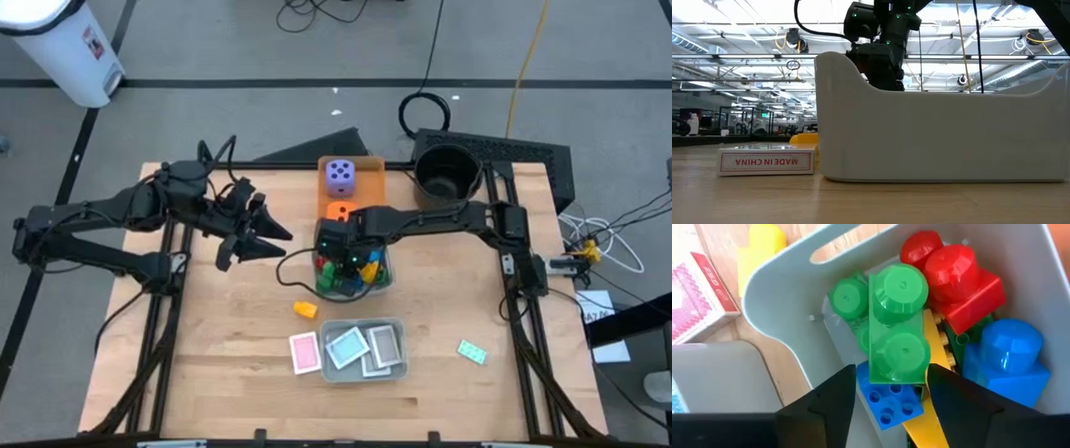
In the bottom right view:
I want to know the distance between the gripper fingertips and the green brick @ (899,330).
0.026 m
